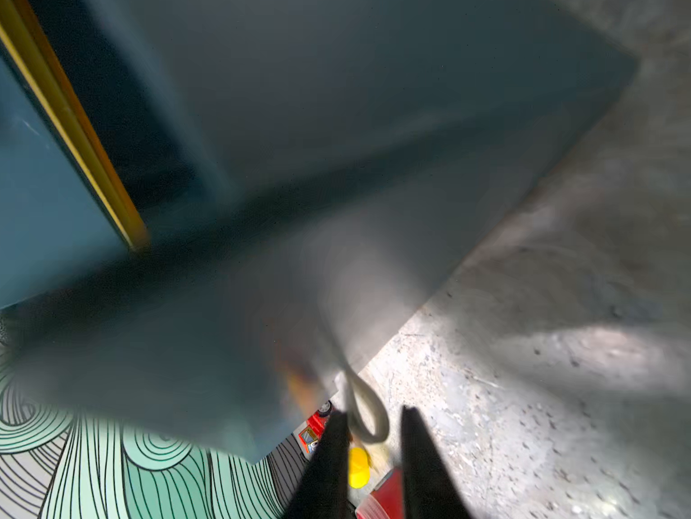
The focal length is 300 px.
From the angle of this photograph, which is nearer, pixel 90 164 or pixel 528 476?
pixel 528 476

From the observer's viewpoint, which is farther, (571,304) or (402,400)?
(402,400)

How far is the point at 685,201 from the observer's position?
0.04 metres

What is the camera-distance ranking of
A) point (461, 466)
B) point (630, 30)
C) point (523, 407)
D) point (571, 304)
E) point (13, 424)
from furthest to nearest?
point (13, 424)
point (461, 466)
point (523, 407)
point (571, 304)
point (630, 30)

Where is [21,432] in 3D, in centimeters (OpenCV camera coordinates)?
(-53.8, 26.8, 54.5)

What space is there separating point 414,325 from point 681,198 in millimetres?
75

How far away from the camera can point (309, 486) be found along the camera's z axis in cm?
6.7

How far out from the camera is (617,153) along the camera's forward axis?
4.5 centimetres

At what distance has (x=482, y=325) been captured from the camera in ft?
0.27

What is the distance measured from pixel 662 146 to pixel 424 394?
0.10 meters

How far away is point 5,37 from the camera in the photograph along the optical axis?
9.9cm

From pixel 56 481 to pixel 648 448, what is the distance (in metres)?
0.79

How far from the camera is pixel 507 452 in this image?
0.09 m

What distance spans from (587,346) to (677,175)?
0.04 m

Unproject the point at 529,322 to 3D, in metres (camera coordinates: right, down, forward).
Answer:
(0.044, 0.014, 0.069)

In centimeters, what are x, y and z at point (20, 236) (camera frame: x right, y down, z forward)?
(-14.3, -1.0, 14.3)

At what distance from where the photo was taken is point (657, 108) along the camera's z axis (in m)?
0.04

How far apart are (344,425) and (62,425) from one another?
0.72m

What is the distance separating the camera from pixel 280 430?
116 millimetres

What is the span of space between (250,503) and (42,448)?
0.37 m

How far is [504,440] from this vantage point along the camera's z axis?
93 millimetres

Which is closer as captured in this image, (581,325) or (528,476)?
(581,325)

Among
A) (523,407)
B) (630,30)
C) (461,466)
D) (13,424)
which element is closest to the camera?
(630,30)
